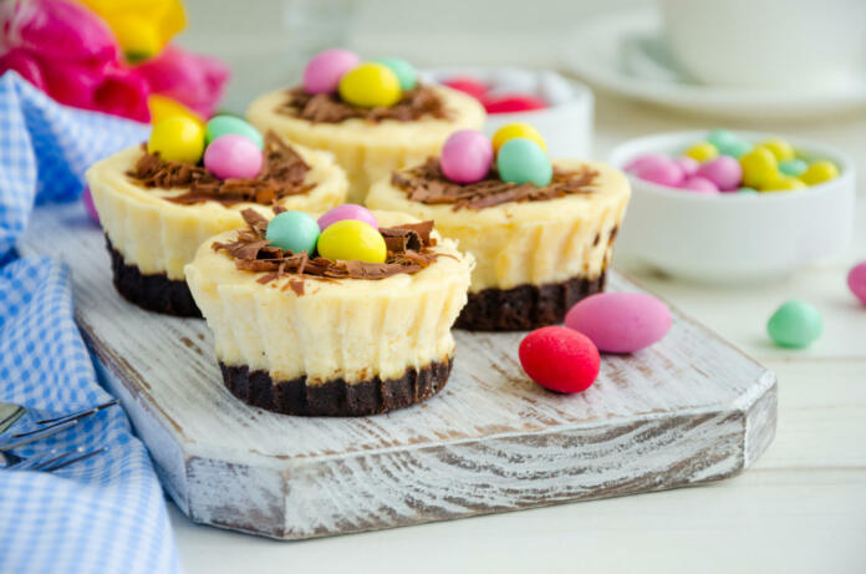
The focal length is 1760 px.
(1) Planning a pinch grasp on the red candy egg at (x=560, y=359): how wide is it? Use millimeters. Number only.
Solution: 16
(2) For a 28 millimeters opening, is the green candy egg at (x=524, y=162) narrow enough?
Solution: yes
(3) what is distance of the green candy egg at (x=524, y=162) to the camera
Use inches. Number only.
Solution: 18.9
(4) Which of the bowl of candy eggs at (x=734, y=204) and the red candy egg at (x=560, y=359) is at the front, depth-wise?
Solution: red candy egg
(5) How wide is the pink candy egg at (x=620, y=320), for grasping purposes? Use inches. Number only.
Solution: 0.6
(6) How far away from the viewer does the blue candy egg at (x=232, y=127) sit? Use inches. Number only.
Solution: 19.7
